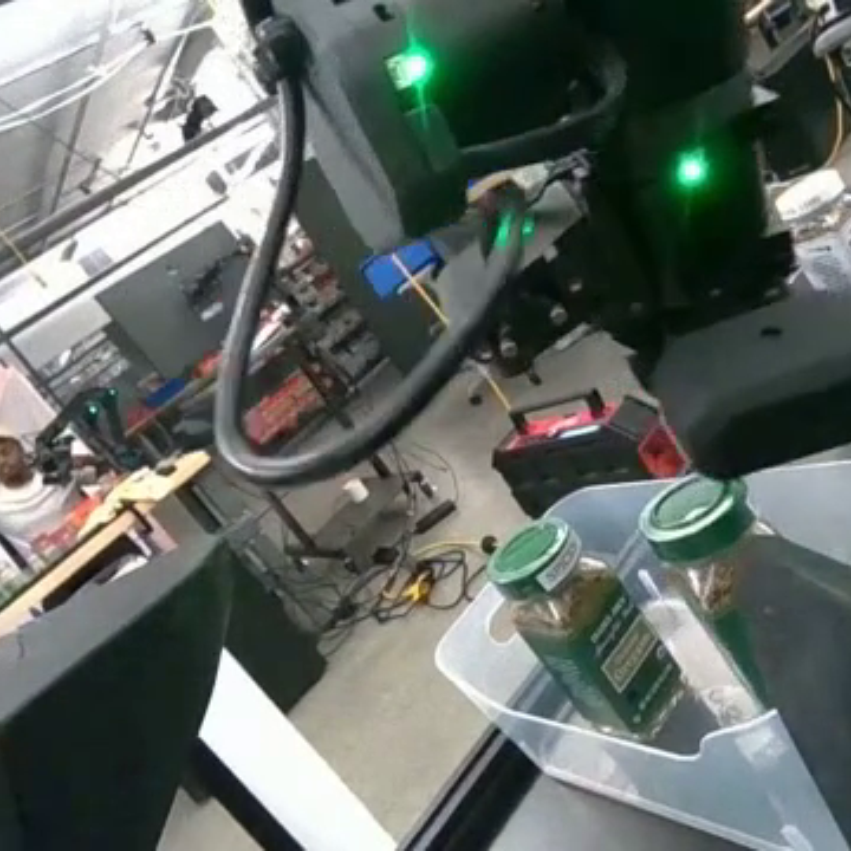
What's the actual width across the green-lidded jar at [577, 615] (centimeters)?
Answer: ~5.1 cm.
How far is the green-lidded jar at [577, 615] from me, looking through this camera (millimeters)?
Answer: ~341 mm.
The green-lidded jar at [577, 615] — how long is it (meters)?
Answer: ~0.113 m.
